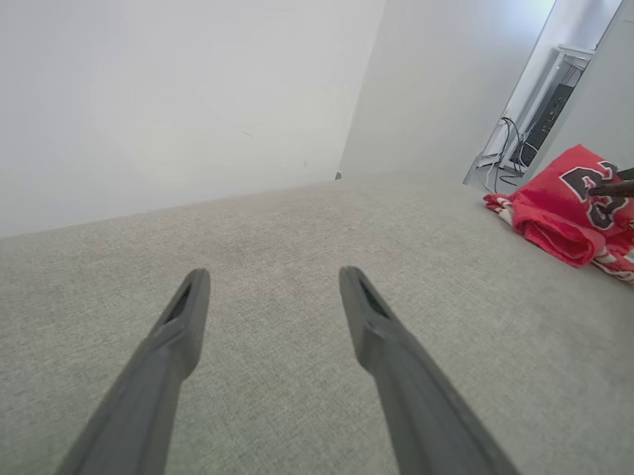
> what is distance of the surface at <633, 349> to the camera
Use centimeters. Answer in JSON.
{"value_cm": 29}
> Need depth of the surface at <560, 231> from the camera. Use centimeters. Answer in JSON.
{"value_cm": 40}
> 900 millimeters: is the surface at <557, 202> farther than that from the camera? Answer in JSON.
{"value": false}
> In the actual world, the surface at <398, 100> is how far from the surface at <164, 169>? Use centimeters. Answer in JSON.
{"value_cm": 64}
